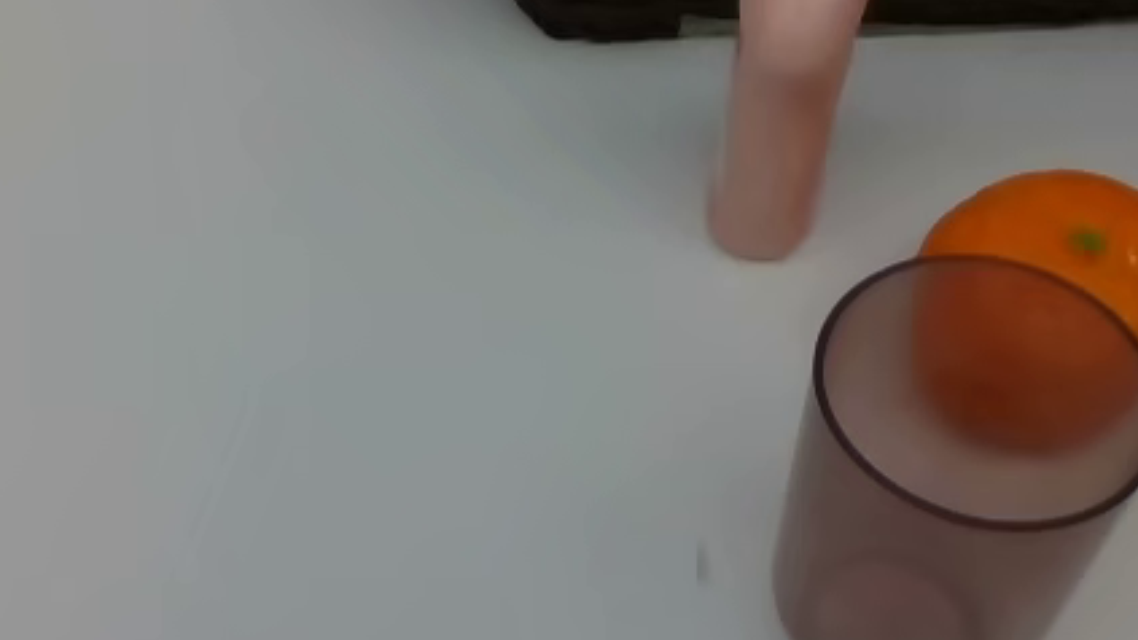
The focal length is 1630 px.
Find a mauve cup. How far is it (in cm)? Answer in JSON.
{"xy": [980, 436], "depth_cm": 37.9}
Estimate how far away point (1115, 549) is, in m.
0.430
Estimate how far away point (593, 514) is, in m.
0.436
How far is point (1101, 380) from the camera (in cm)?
34.5
